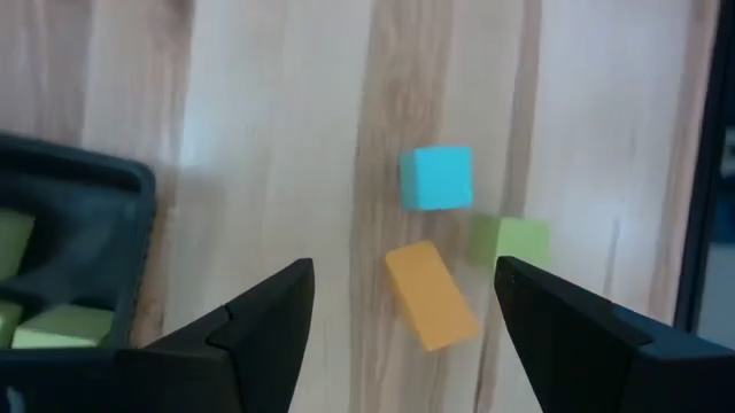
To get the orange bar at <431, 295> to the light blue cube at <436, 178>, which way does it have to go in the frame: down or up? Format: JSON
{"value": "up"}
As the frame is displayed, does the light blue cube at <436, 178> sit down or up from the green cube at <509, 240>? Format: JSON
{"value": "up"}
Toward which side of the image, left or right, must the green cube at <509, 240> move to be horizontally centred? Format: JSON
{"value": "left"}
Is the claw hovering to the left of the orange bar at <431, 295>? Format: JSON
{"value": true}
Quick check: does the light blue cube at <436, 178> need to move right to match the stationary gripper's horizontal position? Format: JSON
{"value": false}
